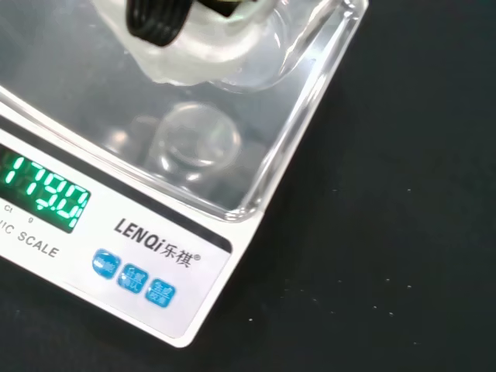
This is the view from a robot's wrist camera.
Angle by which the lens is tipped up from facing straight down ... 19°
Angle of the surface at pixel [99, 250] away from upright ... 64°
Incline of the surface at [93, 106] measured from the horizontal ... 3°
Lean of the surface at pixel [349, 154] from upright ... 90°
